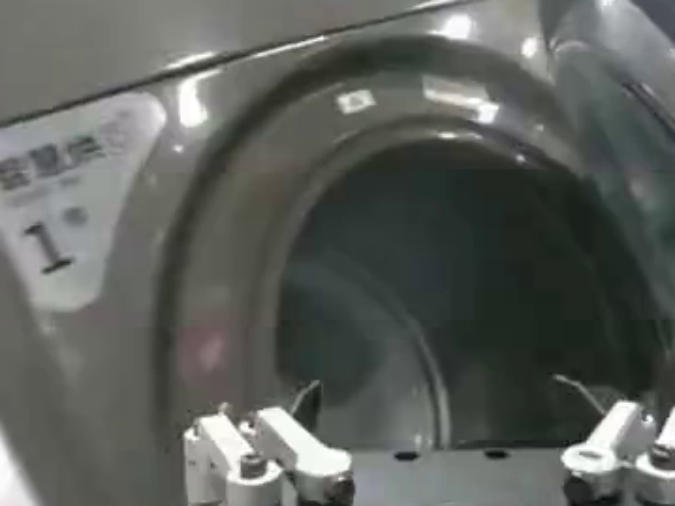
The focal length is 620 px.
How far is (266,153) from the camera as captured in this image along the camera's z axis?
1.610ft

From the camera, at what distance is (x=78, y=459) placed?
0.39 m

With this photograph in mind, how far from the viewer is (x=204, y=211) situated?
456 mm

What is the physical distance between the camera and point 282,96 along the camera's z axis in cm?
50.4

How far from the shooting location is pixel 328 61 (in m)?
0.53

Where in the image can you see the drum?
[433,313]

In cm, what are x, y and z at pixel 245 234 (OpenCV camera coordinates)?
(-6.6, -1.4, 46.8)

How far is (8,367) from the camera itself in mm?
404

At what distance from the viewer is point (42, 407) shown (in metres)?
0.40

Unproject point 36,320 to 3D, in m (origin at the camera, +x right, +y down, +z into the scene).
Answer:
(-0.181, 0.041, 0.401)

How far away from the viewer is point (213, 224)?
45.8 centimetres
